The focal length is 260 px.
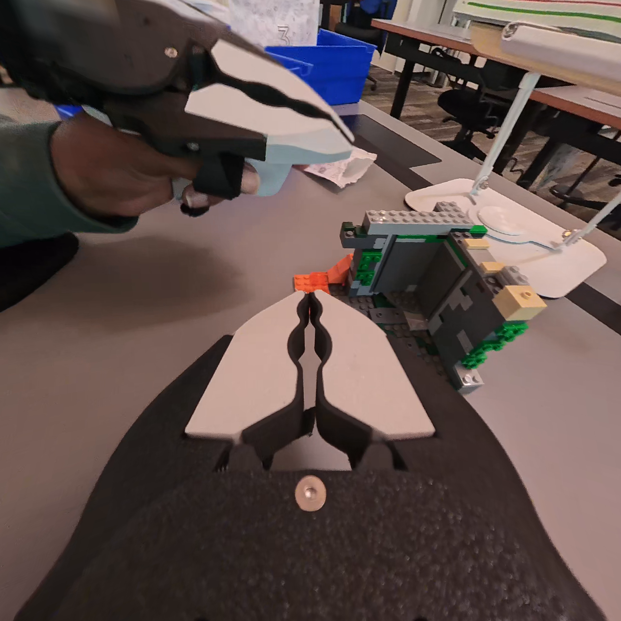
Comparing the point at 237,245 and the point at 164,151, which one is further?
the point at 237,245

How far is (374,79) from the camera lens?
386.5 cm

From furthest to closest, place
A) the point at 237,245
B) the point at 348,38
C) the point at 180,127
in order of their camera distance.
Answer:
1. the point at 348,38
2. the point at 237,245
3. the point at 180,127

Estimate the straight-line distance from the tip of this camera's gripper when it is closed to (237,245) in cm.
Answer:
17.3

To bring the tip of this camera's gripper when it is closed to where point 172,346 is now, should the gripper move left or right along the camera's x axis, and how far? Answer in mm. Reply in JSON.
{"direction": "left", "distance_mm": 108}

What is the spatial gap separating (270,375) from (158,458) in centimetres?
3.3

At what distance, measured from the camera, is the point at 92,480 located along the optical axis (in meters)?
0.148

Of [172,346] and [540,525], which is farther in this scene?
[172,346]

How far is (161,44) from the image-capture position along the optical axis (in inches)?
5.12

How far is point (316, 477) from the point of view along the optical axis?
0.052 m

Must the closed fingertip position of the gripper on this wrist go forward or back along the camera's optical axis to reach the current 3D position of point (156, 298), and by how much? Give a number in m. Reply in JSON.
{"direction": "forward", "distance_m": 0.086}

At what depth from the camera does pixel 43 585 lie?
0.042 m

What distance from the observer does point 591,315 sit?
0.266m

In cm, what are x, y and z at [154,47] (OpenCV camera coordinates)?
(-7.7, -12.9, 12.8)

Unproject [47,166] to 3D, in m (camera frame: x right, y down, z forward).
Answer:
(-0.158, -0.087, 0.157)

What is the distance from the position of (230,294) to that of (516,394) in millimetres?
252

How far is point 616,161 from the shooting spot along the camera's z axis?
3.665ft

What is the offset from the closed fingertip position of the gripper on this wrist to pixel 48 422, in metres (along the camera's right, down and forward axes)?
(-0.165, 0.079, 0.020)

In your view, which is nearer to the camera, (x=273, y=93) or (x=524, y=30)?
(x=273, y=93)

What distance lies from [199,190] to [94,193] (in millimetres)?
73

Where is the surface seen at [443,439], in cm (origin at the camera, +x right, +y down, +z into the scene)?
(3.2, 3.1, 6.2)

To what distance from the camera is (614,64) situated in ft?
0.677

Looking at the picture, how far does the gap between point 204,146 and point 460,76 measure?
2021 mm

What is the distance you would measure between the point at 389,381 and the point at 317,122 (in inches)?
5.72

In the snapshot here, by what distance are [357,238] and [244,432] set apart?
0.532 feet

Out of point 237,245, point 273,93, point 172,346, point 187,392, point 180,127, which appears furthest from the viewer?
point 237,245

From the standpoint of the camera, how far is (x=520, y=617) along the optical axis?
0.120 feet
